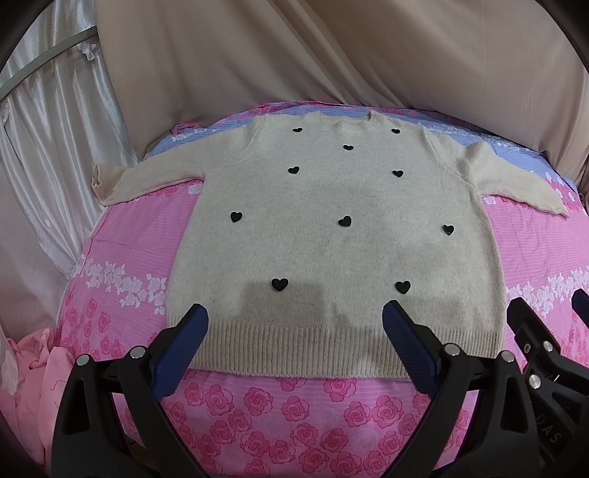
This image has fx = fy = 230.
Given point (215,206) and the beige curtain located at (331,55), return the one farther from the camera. beige curtain located at (331,55)
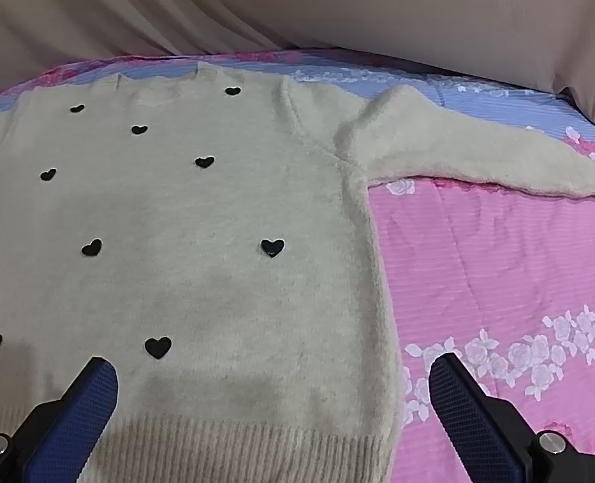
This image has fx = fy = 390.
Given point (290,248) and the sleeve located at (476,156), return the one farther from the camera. sleeve located at (476,156)
